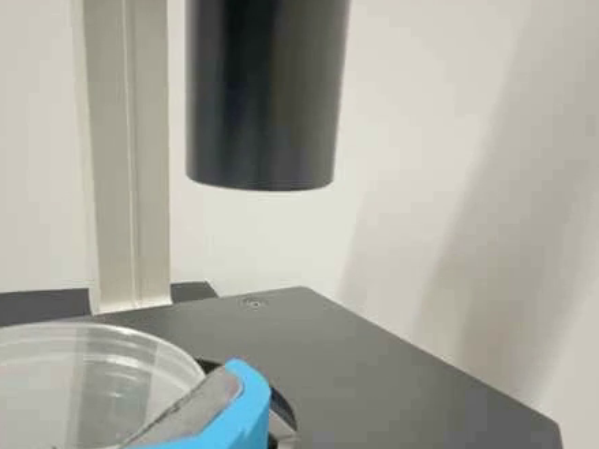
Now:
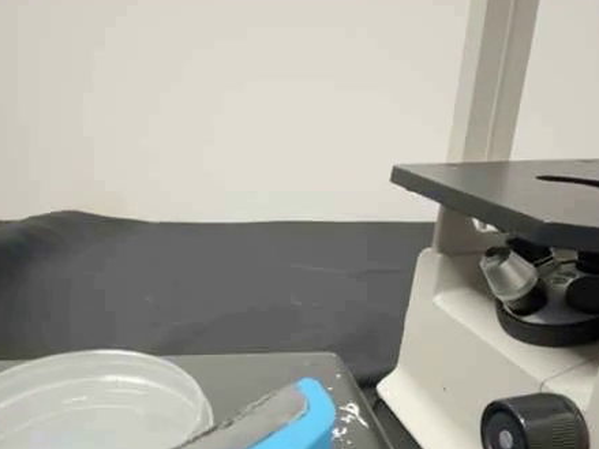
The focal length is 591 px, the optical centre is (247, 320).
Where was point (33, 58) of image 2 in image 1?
out of view
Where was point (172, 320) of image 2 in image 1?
out of view
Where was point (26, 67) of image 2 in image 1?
out of view
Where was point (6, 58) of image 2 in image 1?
out of view
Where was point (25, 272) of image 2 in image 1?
out of view
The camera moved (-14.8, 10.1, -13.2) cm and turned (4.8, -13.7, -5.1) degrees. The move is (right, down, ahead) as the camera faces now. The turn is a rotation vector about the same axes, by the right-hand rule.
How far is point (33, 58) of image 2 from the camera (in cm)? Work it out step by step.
Same point in image 1: out of view, so can't triangulate
Depth by eye ≈ 90.1 cm
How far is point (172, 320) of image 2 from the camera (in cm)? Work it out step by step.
Same point in image 1: out of view, so can't triangulate
Depth by eye ≈ 61.6 cm
